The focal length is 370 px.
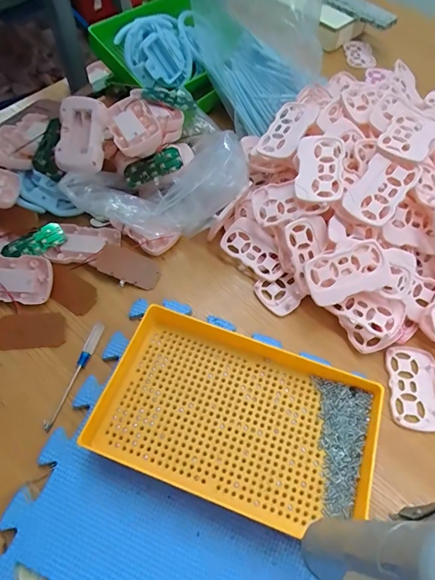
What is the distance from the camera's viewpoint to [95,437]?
340 millimetres

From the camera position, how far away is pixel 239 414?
1.175ft

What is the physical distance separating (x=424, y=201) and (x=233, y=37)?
42.4 cm

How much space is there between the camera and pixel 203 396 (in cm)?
36.5

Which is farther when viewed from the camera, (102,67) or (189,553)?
(102,67)

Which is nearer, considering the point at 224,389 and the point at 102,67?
the point at 224,389

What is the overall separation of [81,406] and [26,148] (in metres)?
0.33

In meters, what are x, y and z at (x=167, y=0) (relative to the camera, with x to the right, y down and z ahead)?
(-0.080, -0.462, 0.592)

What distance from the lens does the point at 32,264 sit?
417 millimetres

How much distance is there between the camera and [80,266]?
0.44m

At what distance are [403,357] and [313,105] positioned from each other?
33.6cm

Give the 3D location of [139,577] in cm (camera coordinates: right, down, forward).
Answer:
(-6.3, 23.3, 30.1)

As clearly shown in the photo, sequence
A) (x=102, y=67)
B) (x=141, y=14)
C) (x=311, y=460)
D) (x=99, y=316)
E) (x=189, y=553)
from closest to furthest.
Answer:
(x=189, y=553) < (x=311, y=460) < (x=99, y=316) < (x=141, y=14) < (x=102, y=67)

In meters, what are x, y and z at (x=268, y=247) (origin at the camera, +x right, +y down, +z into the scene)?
(0.063, -0.053, 0.462)

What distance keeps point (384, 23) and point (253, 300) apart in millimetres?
632

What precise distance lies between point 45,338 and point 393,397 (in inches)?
14.93

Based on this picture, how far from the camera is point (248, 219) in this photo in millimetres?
475

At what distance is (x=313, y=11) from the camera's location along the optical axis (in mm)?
496

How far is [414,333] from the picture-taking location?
42.8 cm

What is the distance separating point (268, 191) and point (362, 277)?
15.1 cm

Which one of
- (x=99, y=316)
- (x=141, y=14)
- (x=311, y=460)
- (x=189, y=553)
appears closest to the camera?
(x=189, y=553)

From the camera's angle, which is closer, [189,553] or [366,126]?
[189,553]

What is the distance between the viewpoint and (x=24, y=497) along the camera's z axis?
0.33 m
